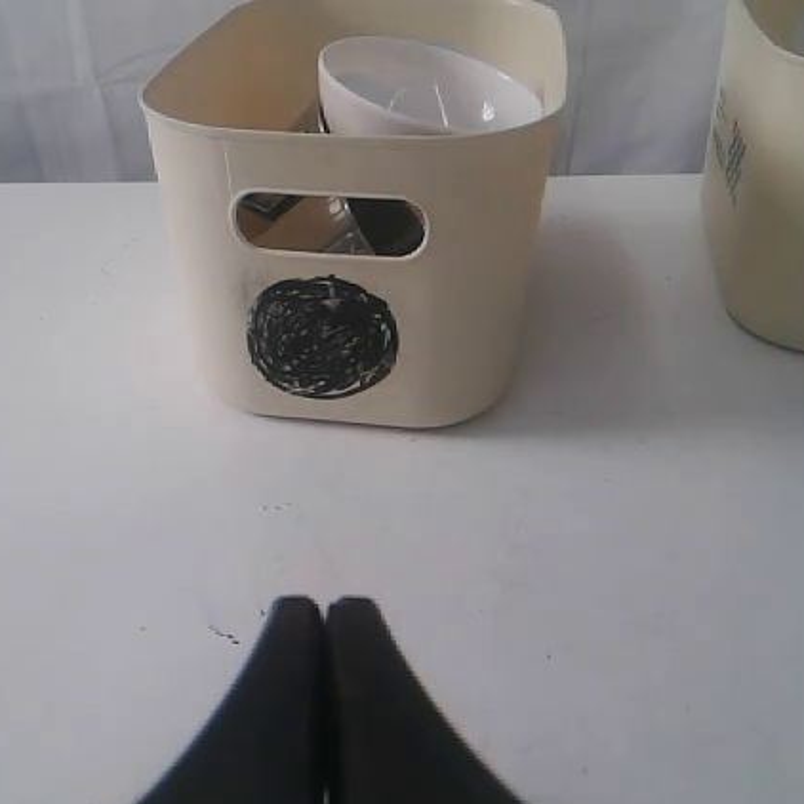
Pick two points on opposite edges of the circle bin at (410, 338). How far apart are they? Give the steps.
Actual span: about 15.4 cm
Opposite edges: (166, 213), (538, 213)
Span in the image = 538 - 166 = 372 px
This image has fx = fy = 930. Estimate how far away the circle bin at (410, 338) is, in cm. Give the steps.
Distance from the camera = focal length * actual span / span in the image = 930 * 15.4 / 372 = 38.5 cm
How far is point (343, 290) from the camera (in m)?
0.39
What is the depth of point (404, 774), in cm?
7.7
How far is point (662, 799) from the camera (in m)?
0.28
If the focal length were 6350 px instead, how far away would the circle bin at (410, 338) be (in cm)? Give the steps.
Distance from the camera = focal length * actual span / span in the image = 6350 * 15.4 / 372 = 262.9 cm
